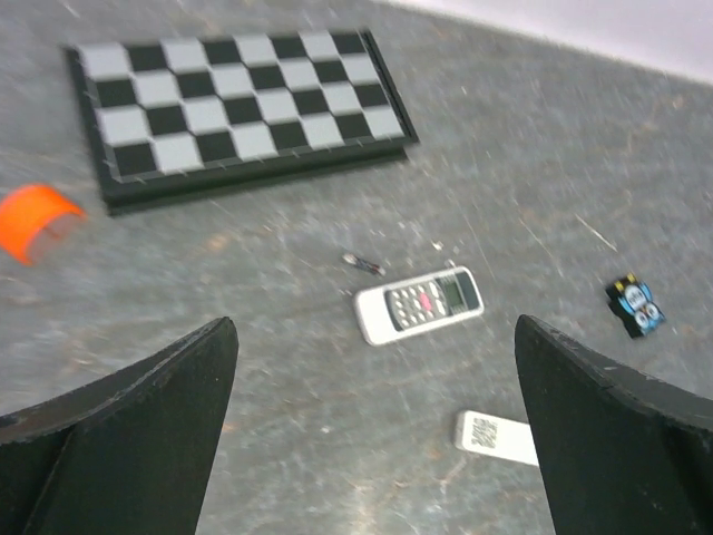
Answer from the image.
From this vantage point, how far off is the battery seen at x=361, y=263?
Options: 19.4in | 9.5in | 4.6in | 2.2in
19.4in

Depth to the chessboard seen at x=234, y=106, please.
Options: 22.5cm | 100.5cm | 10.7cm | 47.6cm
47.6cm

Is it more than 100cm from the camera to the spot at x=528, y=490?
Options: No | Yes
No

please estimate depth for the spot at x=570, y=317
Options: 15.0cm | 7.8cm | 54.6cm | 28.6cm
54.6cm

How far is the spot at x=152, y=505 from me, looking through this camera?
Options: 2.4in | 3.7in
3.7in

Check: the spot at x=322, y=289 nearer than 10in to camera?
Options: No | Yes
No

